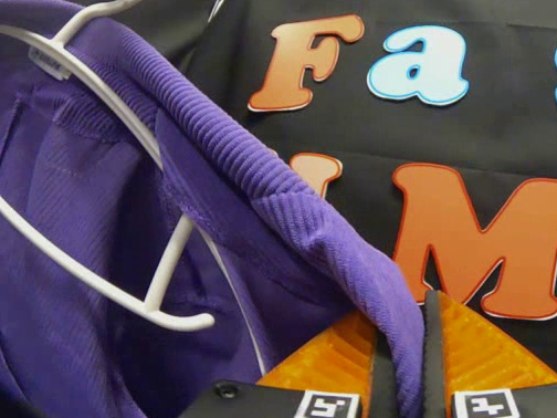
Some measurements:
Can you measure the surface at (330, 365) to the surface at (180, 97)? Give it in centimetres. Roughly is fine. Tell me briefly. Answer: About 12 cm, straight-line.
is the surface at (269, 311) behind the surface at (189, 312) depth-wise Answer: no
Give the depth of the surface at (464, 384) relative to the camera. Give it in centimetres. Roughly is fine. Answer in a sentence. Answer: Its depth is about 8 cm.
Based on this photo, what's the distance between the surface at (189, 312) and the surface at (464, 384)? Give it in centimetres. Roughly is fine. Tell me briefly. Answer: Approximately 17 cm.
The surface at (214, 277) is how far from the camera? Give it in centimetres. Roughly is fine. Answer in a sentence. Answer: It's 20 cm away.
